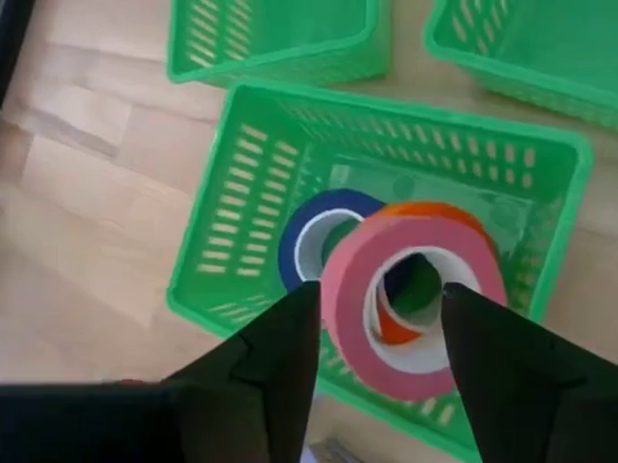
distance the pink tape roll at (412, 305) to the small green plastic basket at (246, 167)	10.5 cm
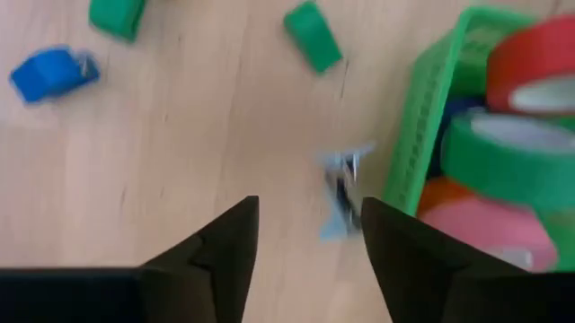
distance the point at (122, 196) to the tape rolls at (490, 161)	20.6 cm
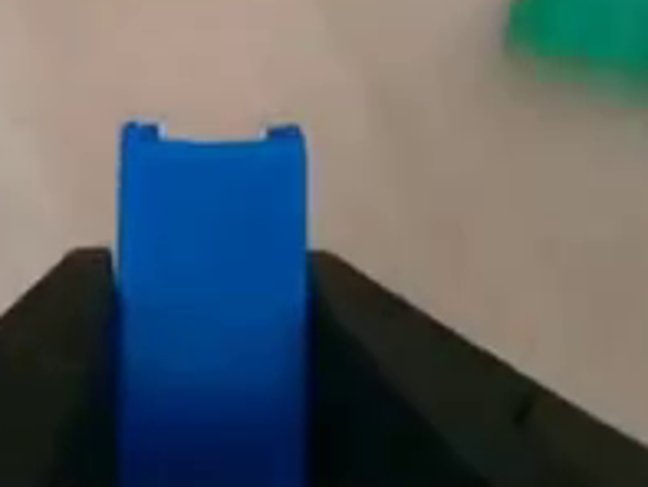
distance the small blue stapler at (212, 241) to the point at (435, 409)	2.7 cm
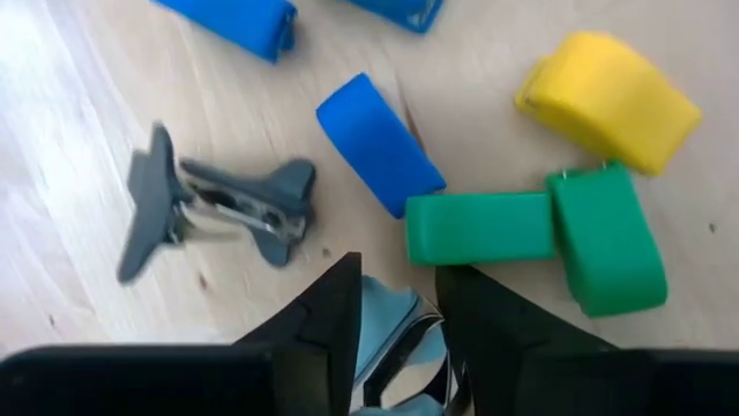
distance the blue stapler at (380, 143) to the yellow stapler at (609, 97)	5.3 cm
